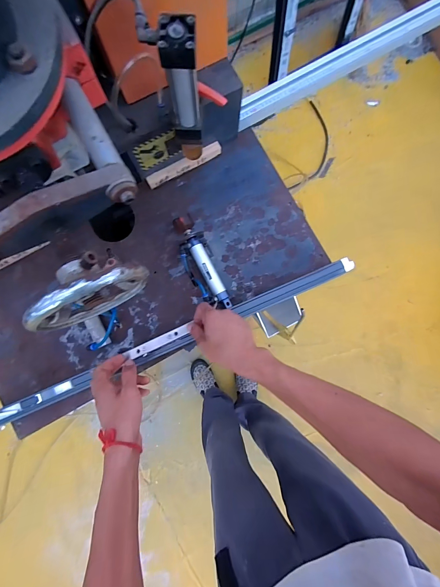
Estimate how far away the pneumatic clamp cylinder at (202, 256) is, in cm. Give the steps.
Opposite edges: (180, 217), (217, 308)
Real size ≈ 21.3 cm
Size in pixels = √((217 − 180)² + (308 − 217)²) = 98 px
Focal length ≈ 280 px
Depth = focal length × real size / size in pixels = 280 × 21.3 / 98 = 60.9 cm
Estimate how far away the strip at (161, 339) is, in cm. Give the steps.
Opposite edges: (123, 355), (191, 323)
Real size ≈ 14.5 cm
Size in pixels = √((191 − 123)² + (355 − 323)²) = 75 px
Depth = focal length × real size / size in pixels = 280 × 14.5 / 75 = 54.1 cm
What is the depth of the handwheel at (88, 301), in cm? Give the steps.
Opposite edges: (23, 325), (148, 270)
Real size ≈ 12.9 cm
Size in pixels = √((148 − 23)² + (325 − 270)²) = 137 px
Depth = focal length × real size / size in pixels = 280 × 12.9 / 137 = 26.4 cm
